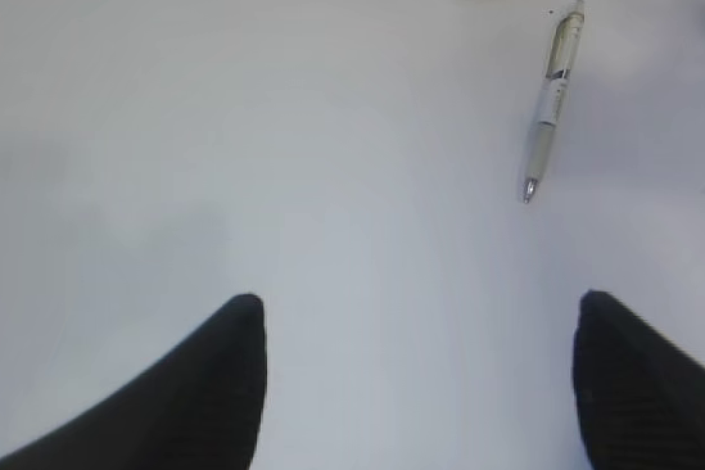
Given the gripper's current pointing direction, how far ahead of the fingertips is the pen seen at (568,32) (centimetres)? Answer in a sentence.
In the pointing direction, the distance still to close between the jaws and the pen seen at (568,32) is 33.3 centimetres.

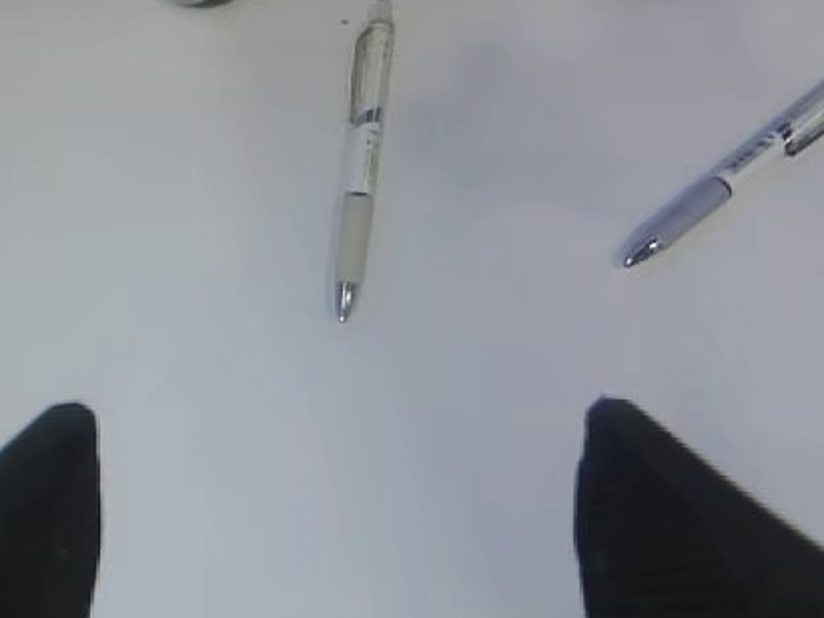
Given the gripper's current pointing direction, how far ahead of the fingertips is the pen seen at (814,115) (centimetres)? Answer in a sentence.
In the pointing direction, the distance still to close between the jaws and the pen seen at (814,115) is 31.0 centimetres.

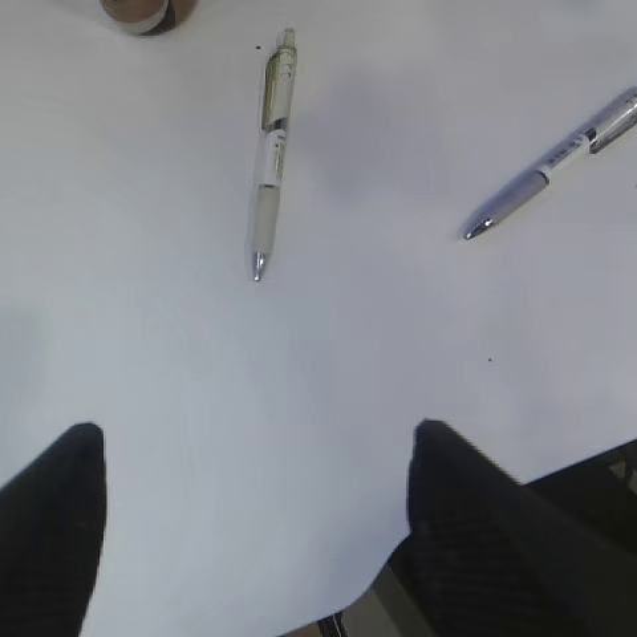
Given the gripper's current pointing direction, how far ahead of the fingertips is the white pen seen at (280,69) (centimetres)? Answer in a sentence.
In the pointing direction, the distance still to close between the jaws and the white pen seen at (280,69) is 29.8 centimetres.

